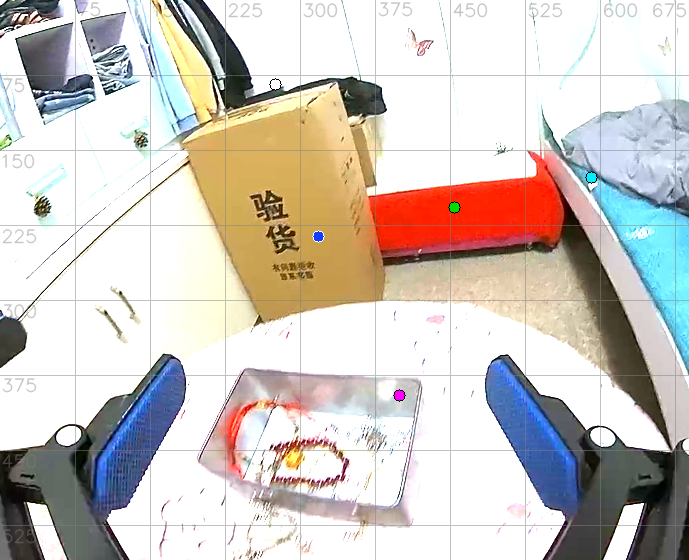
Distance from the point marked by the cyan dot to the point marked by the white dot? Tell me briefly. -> About 1.290 metres apart.
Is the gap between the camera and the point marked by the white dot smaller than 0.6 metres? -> no
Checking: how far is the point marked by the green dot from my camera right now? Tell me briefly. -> Depth: 1.340 metres.
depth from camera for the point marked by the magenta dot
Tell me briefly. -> I'd estimate 0.261 metres.
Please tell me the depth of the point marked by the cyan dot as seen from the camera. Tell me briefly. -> About 0.997 metres from the camera.
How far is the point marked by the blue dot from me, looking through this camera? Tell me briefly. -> Roughly 1.130 metres from the viewpoint.
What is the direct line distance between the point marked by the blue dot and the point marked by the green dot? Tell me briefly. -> My estimate is 0.553 metres.
